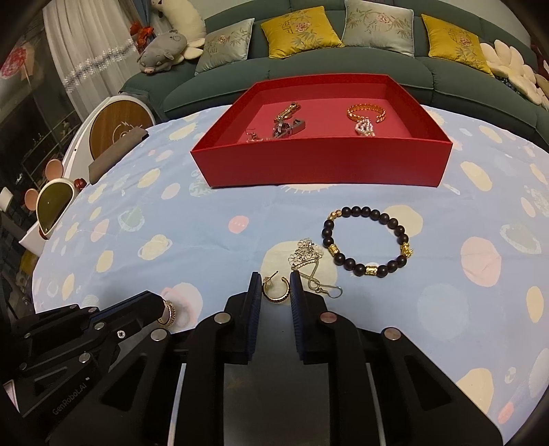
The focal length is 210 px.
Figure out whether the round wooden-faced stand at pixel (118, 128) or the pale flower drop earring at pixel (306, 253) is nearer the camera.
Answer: the pale flower drop earring
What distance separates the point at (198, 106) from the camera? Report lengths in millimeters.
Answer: 940 mm
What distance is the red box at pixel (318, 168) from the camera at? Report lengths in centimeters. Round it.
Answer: 17 cm
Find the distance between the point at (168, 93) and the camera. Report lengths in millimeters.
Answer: 1013 mm
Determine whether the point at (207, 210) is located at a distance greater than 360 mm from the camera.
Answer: nope
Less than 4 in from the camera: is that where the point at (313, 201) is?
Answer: nope
